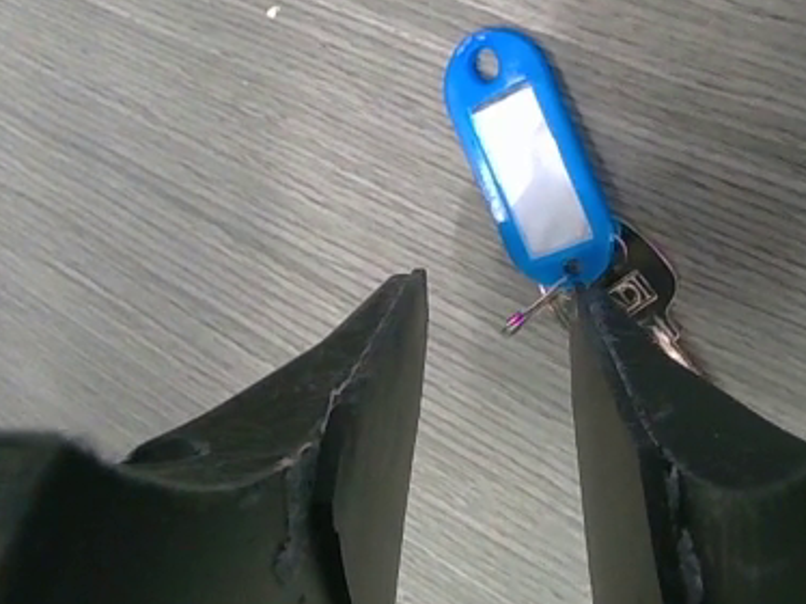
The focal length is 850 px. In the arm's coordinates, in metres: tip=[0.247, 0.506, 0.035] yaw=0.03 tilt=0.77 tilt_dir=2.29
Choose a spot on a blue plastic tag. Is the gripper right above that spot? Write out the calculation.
Blue plastic tag: at (524, 177)
Going straight down, the gripper lands at: (527, 284)
Error right in the image ≈ 0.002 m
Error up in the image ≈ 0.022 m
Image right, in the arm's axes = (cos(yaw), sin(yaw)) = (cos(0.03), sin(0.03)) = (1.000, 0.030)
Image up, in the arm's axes = (-sin(yaw), cos(yaw)) = (-0.030, 1.000)
Move = error right × image right + error up × image up = 0.002 × (1.000, 0.030) + 0.022 × (-0.030, 1.000) = (0.001, 0.022) m
Goal = tip + move = (0.247, 0.506) + (0.001, 0.022) = (0.248, 0.528) m
Distance to move = √(0.001² + 0.022²) = 0.022 m
Lined up (within 0.02 m)? 0.022 ≥ 0.02, so no
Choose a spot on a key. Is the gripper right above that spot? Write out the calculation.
Key: at (651, 296)
Going straight down, the gripper lands at: (527, 284)
Error right in the image ≈ 0.025 m
Error up in the image ≈ 0.003 m
Image right, in the arm's axes = (cos(yaw), sin(yaw)) = (cos(0.03), sin(0.03)) = (1.000, 0.030)
Image up, in the arm's axes = (-sin(yaw), cos(yaw)) = (-0.030, 1.000)
Move = error right × image right + error up × image up = 0.025 × (1.000, 0.030) + 0.003 × (-0.030, 1.000) = (0.025, 0.004) m
Goal = tip + move = (0.247, 0.506) + (0.025, 0.004) = (0.272, 0.510) m
Distance to move = √(0.025² + 0.004²) = 0.025 m
Lined up (within 0.02 m)? 0.025 ≥ 0.02, so no
